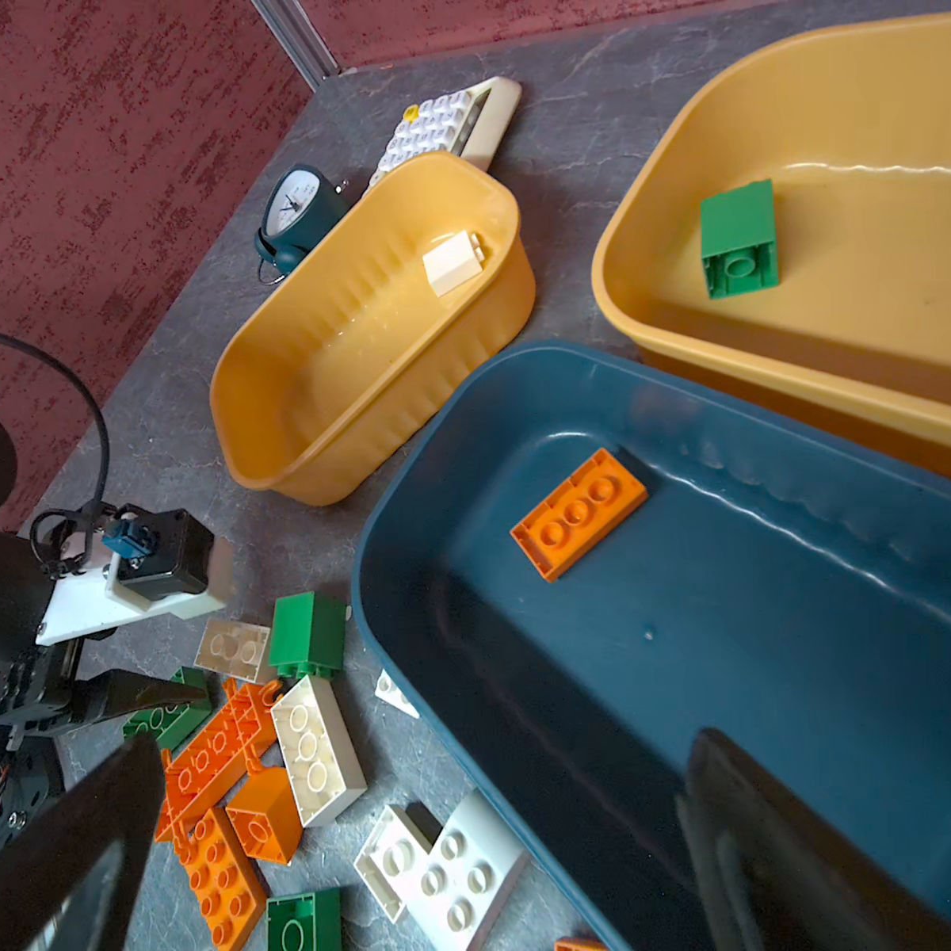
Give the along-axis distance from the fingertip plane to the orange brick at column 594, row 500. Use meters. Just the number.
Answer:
0.173
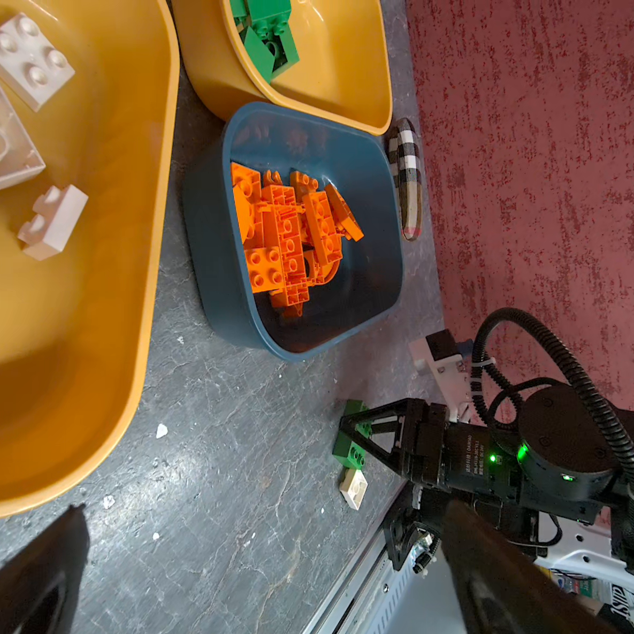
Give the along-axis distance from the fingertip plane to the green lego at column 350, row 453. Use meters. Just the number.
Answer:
0.222
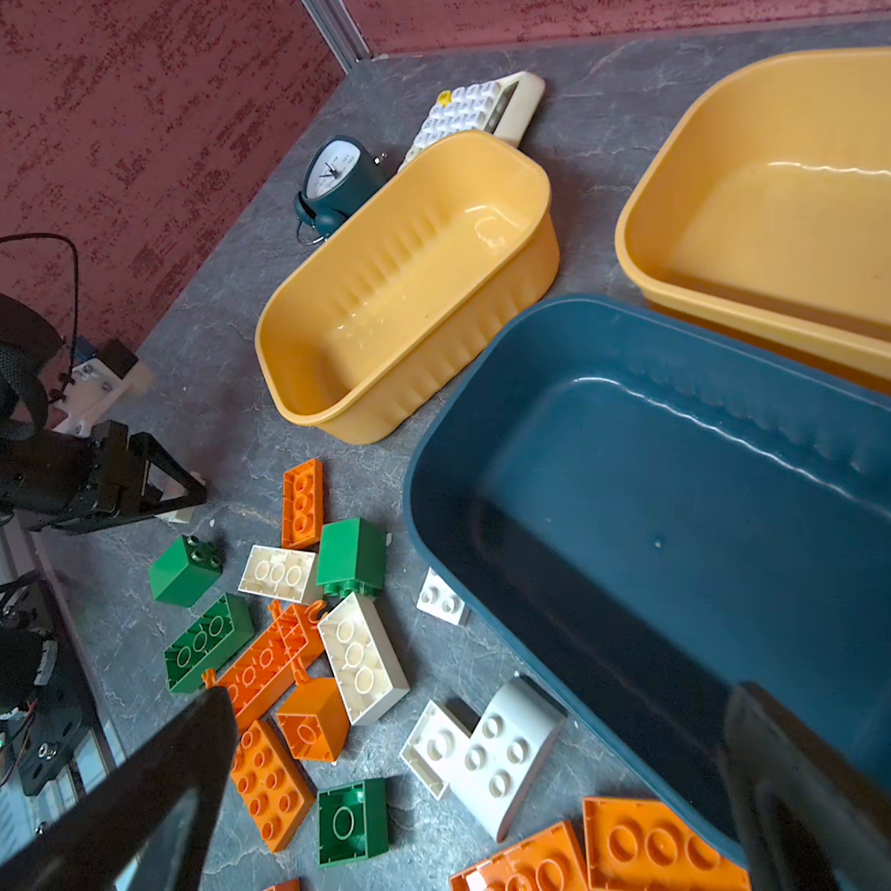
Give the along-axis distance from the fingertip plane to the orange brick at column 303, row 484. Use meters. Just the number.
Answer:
0.279
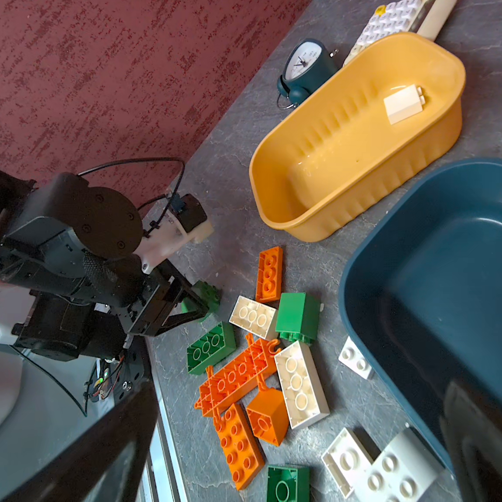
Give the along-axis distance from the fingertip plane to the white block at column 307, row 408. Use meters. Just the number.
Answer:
0.107
